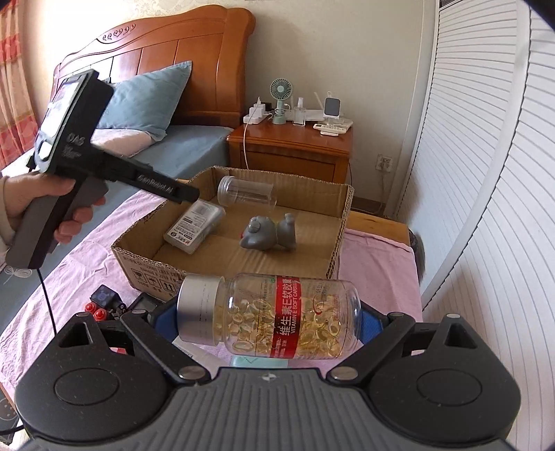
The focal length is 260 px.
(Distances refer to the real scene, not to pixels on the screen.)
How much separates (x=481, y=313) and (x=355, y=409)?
49.6 cm

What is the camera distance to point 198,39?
0.926 m

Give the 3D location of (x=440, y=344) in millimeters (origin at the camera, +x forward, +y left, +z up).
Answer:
(60, -52, -32)

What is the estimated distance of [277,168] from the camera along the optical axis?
3.224 ft

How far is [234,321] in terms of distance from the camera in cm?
10.0

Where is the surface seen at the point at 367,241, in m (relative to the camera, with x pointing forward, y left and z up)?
(0.397, -0.158, -0.006)

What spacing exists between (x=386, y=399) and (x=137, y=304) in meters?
0.322

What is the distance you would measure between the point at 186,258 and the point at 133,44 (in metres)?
1.464

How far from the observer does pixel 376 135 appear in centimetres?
114.1

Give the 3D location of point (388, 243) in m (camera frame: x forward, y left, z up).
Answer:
(0.392, -0.196, -0.008)

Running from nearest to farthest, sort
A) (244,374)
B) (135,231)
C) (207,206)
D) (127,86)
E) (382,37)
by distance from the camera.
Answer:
(244,374) → (135,231) → (207,206) → (382,37) → (127,86)

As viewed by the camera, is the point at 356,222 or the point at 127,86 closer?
the point at 356,222

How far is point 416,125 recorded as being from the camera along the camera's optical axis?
101.0 centimetres

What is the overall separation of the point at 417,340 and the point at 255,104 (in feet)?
3.819

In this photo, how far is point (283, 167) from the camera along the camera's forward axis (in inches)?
38.34

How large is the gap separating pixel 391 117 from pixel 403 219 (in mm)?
508

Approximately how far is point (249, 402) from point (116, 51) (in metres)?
1.792

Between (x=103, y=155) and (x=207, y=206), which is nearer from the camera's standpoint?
(x=103, y=155)

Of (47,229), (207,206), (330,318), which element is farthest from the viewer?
(207,206)

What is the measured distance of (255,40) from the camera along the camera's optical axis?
983 millimetres

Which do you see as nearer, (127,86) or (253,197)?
(253,197)

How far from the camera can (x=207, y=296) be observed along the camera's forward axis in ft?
0.343

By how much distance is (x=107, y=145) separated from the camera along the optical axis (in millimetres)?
755
